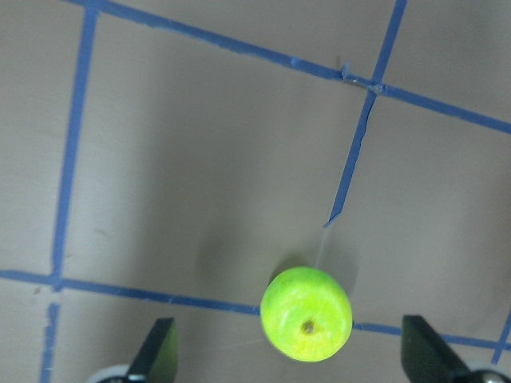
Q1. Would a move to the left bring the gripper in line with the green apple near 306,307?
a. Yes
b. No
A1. b. No

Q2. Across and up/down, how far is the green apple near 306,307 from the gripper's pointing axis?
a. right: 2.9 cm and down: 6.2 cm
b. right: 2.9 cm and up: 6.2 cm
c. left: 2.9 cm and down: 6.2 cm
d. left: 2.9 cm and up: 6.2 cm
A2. a. right: 2.9 cm and down: 6.2 cm

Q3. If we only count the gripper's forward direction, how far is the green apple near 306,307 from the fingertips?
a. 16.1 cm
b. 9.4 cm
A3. a. 16.1 cm

